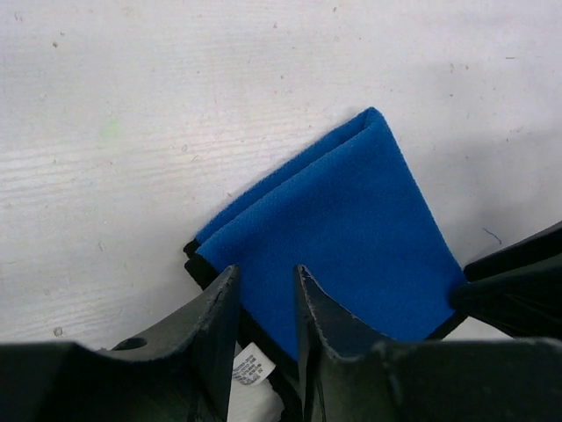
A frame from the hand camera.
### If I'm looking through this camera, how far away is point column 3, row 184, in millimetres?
162 mm

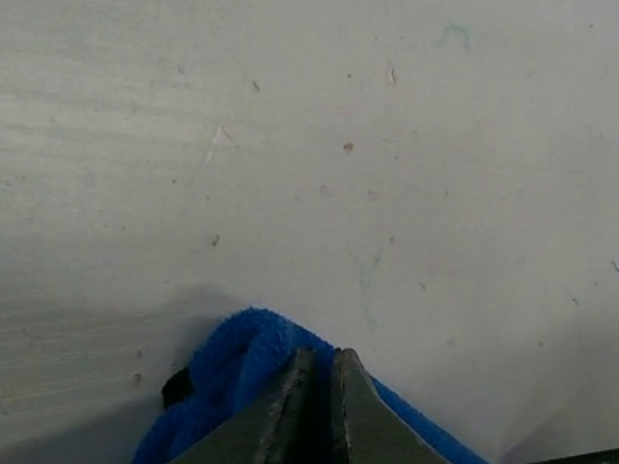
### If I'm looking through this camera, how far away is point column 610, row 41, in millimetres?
276 mm

